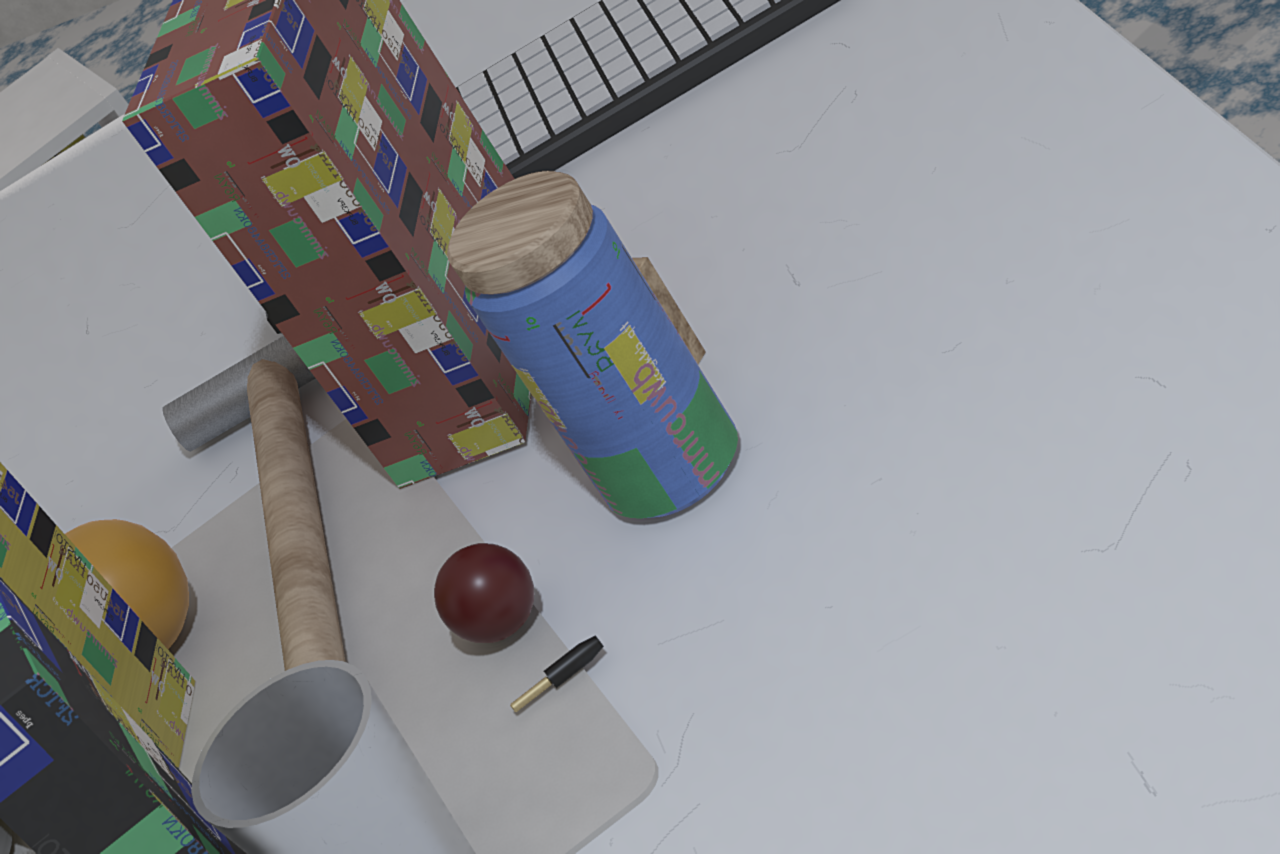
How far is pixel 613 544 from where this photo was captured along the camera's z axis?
2.969 ft

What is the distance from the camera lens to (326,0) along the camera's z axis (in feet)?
3.107

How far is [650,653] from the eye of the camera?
844 millimetres

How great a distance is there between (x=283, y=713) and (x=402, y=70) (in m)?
0.346

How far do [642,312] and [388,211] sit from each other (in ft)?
0.456

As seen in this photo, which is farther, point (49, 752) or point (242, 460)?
point (242, 460)

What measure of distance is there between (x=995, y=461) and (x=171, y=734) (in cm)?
36.5

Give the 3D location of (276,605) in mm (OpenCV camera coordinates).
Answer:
(-155, 76, 948)

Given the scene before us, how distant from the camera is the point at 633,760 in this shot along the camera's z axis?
801 mm

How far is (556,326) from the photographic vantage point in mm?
836

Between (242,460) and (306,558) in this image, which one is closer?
(306,558)

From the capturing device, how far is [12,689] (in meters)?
0.684

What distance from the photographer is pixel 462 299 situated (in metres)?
0.973

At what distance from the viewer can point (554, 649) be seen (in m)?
0.869

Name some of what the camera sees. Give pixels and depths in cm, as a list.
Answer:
- box [341, 208]: 90.9 cm
- ball [484, 593]: 86.3 cm

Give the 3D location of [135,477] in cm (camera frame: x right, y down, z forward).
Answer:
(-25.9, 2.6, 113.9)

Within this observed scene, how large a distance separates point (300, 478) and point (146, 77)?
20.3 cm

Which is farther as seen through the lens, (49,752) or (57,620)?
(57,620)
